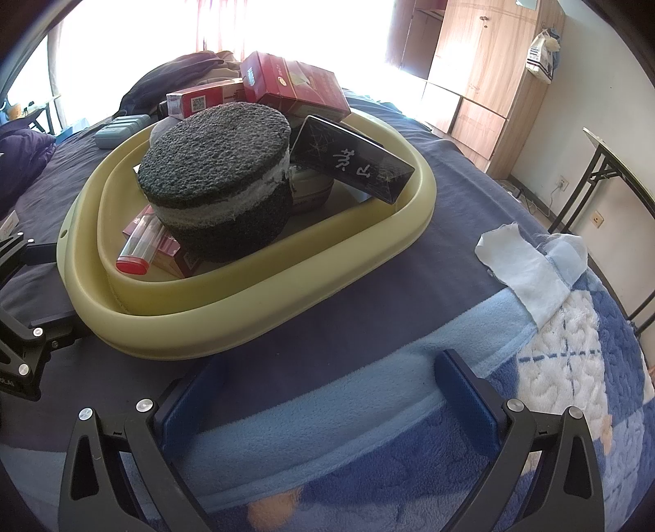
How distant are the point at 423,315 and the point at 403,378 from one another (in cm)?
4.5

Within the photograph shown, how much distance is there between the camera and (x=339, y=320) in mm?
153

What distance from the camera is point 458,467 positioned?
9.5 cm

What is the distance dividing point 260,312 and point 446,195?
0.223 meters

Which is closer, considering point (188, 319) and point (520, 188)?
point (188, 319)

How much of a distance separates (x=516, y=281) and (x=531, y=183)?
6.513 ft

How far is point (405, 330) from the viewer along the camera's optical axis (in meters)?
0.149

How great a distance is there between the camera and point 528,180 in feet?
4.577

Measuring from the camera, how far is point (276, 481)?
9.3 centimetres

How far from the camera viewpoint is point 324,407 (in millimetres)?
120

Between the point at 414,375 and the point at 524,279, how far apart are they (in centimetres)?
12.9

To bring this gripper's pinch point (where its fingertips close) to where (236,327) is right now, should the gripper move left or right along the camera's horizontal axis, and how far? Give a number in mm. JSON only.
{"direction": "left", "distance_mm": 34}

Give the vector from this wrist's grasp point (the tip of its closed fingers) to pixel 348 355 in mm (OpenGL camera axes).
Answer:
(10, -6, -11)

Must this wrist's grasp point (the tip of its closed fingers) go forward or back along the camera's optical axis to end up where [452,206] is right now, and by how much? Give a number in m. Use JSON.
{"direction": "forward", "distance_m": 0.090}

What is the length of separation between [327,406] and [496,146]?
1.794m

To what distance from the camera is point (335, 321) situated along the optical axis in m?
0.153

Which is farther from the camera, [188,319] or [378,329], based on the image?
[378,329]

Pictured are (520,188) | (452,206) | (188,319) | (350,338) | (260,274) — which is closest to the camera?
(188,319)

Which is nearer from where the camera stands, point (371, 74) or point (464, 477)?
point (464, 477)

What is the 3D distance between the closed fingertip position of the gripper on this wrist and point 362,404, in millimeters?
33

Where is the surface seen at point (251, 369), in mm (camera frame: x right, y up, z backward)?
(-42, -49, -130)

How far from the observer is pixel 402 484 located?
0.093m

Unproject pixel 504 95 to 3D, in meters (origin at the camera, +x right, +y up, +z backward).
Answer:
(1.072, 1.135, -0.961)

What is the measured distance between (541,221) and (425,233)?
5.696 ft

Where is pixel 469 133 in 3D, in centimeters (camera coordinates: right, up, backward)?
(96.0, 100.5, -133.6)

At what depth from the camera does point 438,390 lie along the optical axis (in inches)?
4.79

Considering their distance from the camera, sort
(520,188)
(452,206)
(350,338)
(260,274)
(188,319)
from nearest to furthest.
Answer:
(188,319) < (260,274) < (350,338) < (452,206) < (520,188)
